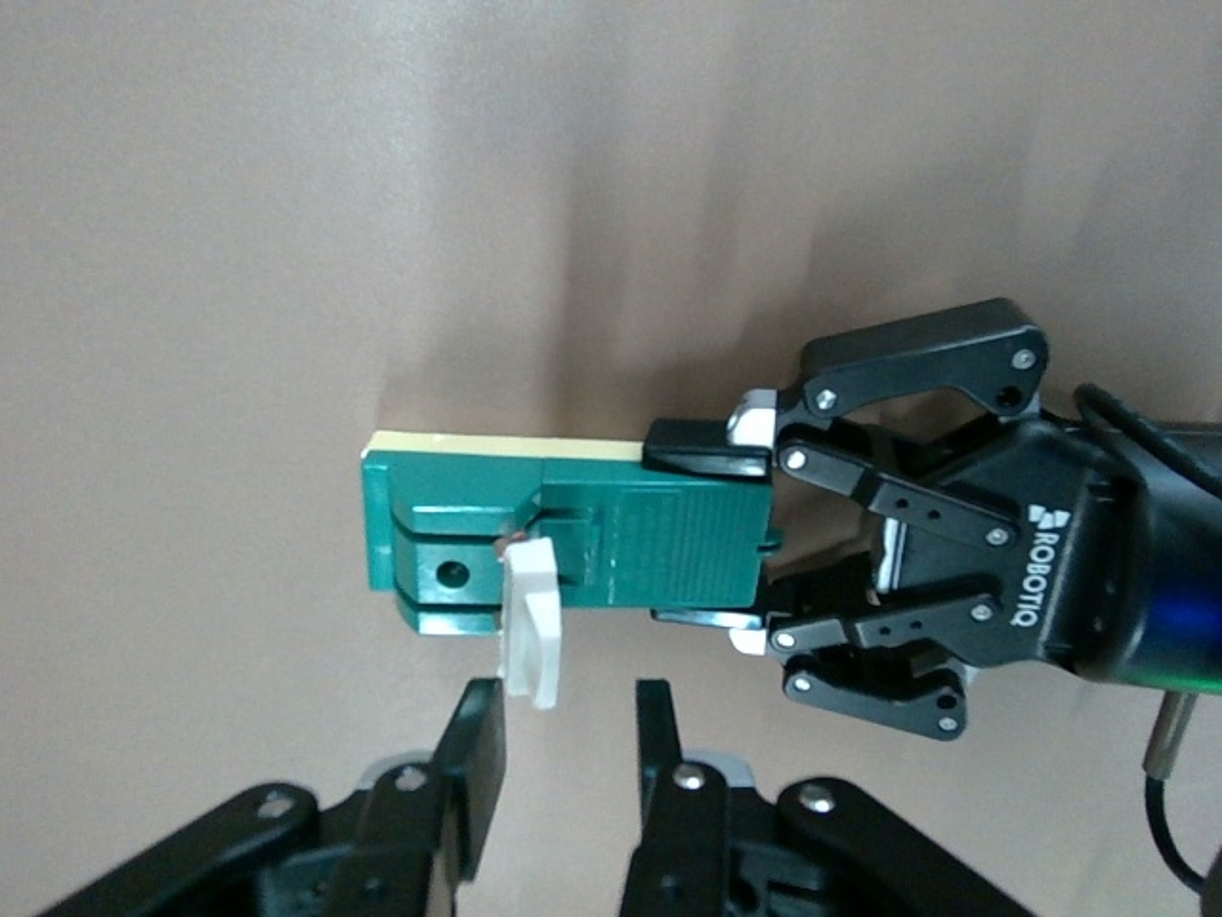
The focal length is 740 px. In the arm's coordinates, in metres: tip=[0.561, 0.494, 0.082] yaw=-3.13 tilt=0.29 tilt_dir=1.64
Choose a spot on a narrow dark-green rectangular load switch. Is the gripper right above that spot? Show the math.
Narrow dark-green rectangular load switch: pixel (642, 535)
Where the gripper would land: (572, 585)
Gap right in the image: about 0.020 m
Gap up in the image: about 0.015 m
Image right, in the arm's axes = (cos(yaw), sin(yaw)) = (cos(-3.13), sin(-3.13)) = (-1.000, -0.012)
Image up, in the arm's axes = (-sin(yaw), cos(yaw)) = (0.012, -1.000)
Move = gap right * image right + gap up * image up = 0.020 * (-1.000, -0.012) + 0.015 * (0.012, -1.000) = (-0.020, -0.015) m
Goal = tip + move = (0.561, 0.494) + (-0.020, -0.015) = (0.541, 0.479) m
Distance to move = sqrt((-0.020)^2 + (-0.015)^2) = 0.025 m
Lined up (within 0.02 m)? 0.025 >= 0.02, so no
